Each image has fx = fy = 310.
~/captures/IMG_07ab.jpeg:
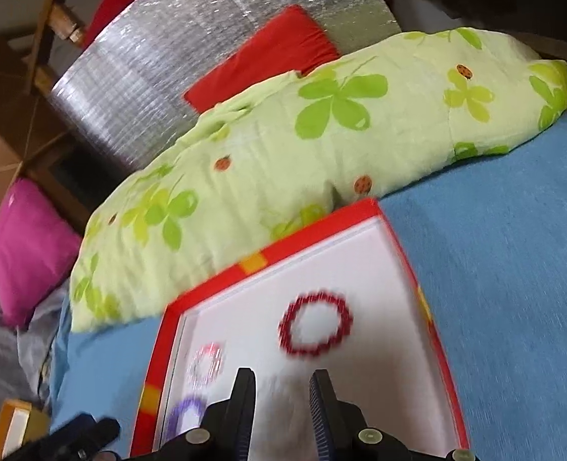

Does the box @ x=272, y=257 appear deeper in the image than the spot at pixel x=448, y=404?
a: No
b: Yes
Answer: b
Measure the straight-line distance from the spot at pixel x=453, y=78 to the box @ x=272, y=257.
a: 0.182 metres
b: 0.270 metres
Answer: b
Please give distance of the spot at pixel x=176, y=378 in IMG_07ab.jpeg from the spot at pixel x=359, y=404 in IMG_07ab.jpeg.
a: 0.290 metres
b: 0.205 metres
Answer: b
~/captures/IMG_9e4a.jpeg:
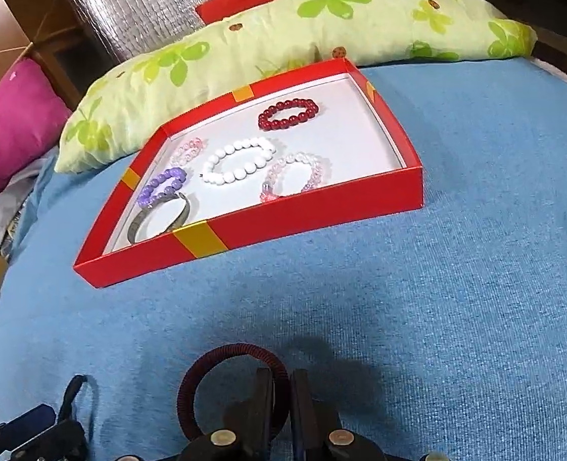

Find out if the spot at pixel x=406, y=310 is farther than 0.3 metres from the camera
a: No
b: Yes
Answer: a
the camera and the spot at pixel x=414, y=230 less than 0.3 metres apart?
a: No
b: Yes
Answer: b
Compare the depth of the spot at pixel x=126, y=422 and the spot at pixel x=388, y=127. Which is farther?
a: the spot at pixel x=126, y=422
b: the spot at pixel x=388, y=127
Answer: b
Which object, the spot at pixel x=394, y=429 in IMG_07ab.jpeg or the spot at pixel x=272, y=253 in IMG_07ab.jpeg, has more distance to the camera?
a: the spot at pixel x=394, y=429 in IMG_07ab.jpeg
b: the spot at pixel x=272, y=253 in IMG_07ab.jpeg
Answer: b
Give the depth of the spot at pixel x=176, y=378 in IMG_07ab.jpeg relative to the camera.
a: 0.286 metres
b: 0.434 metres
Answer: a
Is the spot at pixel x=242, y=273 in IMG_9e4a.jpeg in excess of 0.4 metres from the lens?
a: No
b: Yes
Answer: a
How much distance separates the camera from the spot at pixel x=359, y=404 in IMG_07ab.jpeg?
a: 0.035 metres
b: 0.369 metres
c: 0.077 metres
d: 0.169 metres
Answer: d
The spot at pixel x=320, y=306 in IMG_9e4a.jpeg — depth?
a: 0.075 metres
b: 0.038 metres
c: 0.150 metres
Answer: c
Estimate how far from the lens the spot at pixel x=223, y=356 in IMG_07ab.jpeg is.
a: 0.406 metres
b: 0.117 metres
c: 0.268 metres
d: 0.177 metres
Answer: c
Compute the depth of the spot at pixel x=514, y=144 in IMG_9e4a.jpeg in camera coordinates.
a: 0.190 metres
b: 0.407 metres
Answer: a
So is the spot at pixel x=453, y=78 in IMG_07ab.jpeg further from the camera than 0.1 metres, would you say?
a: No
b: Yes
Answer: b
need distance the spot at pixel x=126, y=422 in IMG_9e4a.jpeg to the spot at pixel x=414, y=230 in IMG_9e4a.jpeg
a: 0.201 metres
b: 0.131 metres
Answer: a
